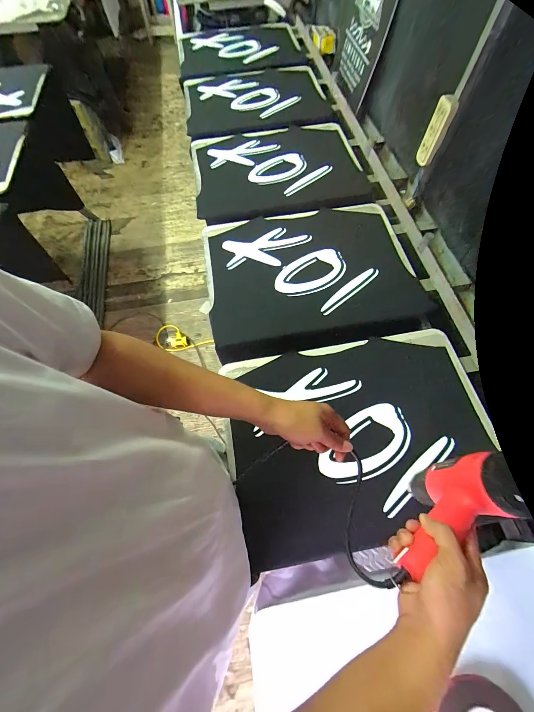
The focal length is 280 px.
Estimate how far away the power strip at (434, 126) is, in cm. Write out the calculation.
Edges: (452, 94), (421, 167)
True size: about 20.4 cm
Apparent size = sqrt((452 - 421)^2 + (167 - 94)^2) = 79 px
Depth = focal length * true size / apparent size = 280 * 20.4 / 79 = 72.3 cm
